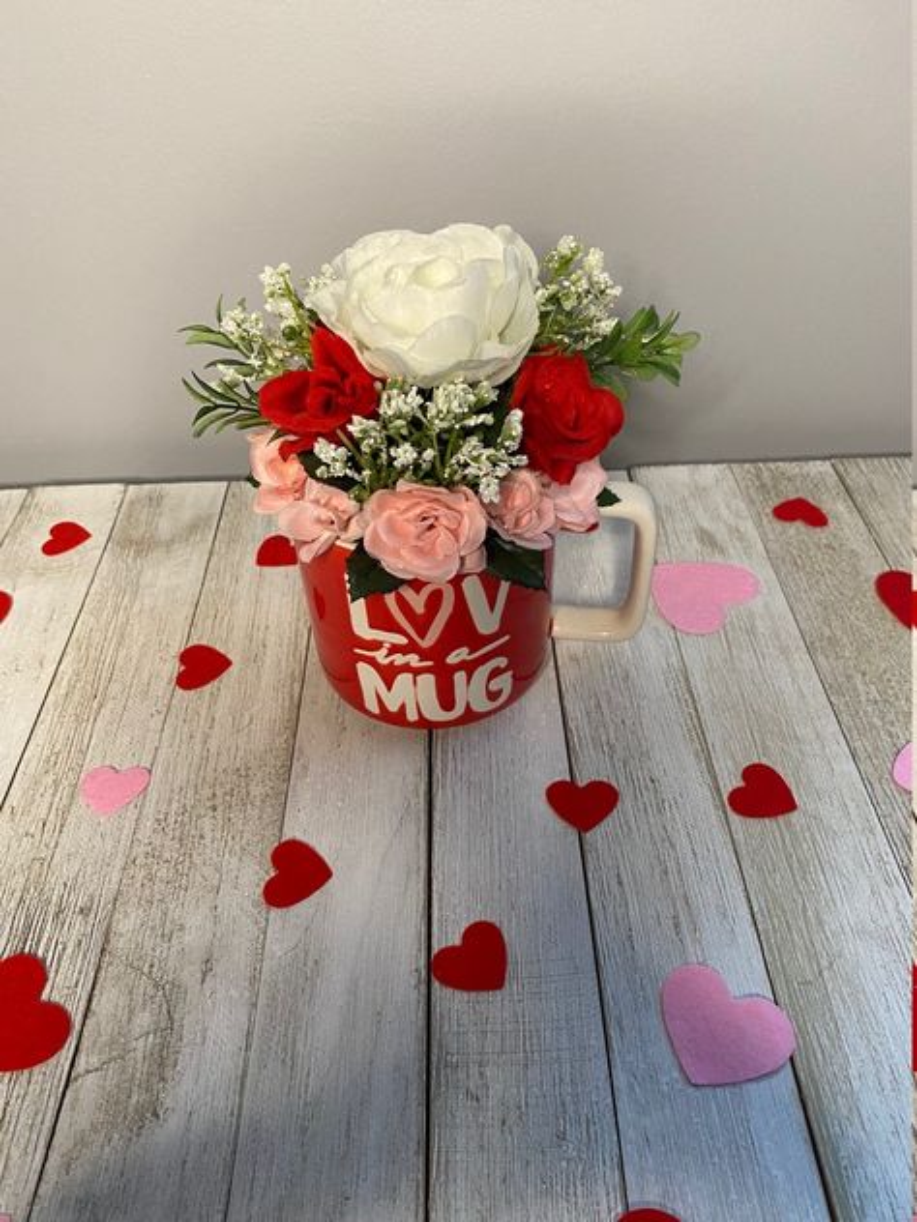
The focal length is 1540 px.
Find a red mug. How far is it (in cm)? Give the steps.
Location: (459, 631)
Endpoints: (324, 666), (649, 584)
Apparent span = sqrt((649 - 324)^2 + (666 - 584)^2) = 335 px
Physical span: about 13.1 cm
Distance from the camera = focal length * physical span / apparent span = 1540 * 13.1 / 335 = 60.2 cm
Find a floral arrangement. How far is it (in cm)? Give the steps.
Location: (432, 399)
Endpoints: (196, 430), (680, 368)
Apparent span = sqrt((680 - 196)^2 + (430 - 368)^2) = 488 px
Physical span: about 16.9 cm
Distance from the camera = focal length * physical span / apparent span = 1540 * 16.9 / 488 = 53.3 cm
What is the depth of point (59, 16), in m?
0.65
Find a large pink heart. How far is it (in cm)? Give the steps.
Location: (722, 1029)
Endpoints: (662, 989), (780, 1066)
Apparent span = sqrt((780 - 662)^2 + (1066 - 989)^2) = 141 px
Physical span: about 4.8 cm
Distance from the camera = focal length * physical span / apparent span = 1540 * 4.8 / 141 = 52.4 cm
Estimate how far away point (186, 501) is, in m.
0.78
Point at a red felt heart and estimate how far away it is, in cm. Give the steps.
Location: (473, 960)
Endpoints: (434, 979), (503, 942)
Apparent span = sqrt((503 - 434)^2 + (979 - 942)^2) = 78 px
Physical span: about 2.8 cm
Distance from the camera = focal length * physical span / apparent span = 1540 * 2.8 / 78 = 55.3 cm
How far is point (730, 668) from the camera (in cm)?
66.0
